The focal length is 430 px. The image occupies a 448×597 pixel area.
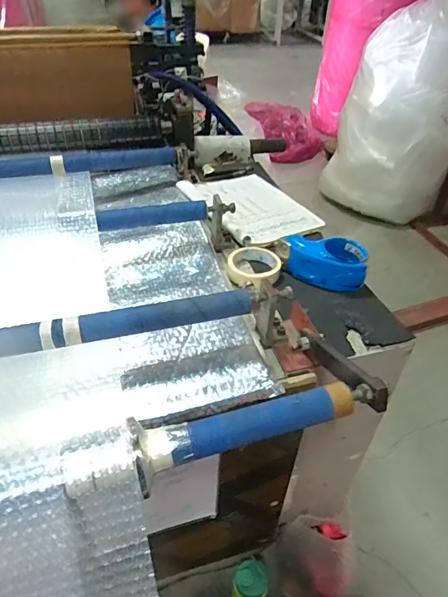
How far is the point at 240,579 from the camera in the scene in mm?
890

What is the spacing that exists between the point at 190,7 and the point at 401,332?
3.152 ft

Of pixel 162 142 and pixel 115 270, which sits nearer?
pixel 115 270

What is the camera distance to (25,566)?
373 millimetres

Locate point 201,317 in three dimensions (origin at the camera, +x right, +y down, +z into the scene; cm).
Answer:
(-2.9, 2.5, 56.6)

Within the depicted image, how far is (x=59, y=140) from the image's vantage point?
39.95 inches

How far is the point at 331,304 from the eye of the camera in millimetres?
723

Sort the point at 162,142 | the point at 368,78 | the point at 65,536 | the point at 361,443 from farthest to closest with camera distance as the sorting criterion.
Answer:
1. the point at 368,78
2. the point at 162,142
3. the point at 361,443
4. the point at 65,536

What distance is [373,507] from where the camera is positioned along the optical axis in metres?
1.189

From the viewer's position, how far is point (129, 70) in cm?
108.5

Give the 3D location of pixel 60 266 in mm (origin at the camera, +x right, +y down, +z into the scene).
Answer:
(-244, -48, 646)

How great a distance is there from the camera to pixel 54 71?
1.071 meters

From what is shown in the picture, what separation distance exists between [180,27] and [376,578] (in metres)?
1.462

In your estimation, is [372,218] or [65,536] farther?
[372,218]

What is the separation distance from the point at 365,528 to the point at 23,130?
1323mm

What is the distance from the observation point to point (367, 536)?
115.9 centimetres

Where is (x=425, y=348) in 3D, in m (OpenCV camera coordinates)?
(0.836, 0.208, 1.797)

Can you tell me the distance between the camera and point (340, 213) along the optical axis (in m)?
2.449

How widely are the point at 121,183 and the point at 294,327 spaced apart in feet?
1.957

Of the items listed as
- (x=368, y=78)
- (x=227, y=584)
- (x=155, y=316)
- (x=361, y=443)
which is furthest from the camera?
(x=368, y=78)

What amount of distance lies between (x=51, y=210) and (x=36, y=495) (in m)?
0.496

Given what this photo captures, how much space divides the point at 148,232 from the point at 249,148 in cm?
45.7
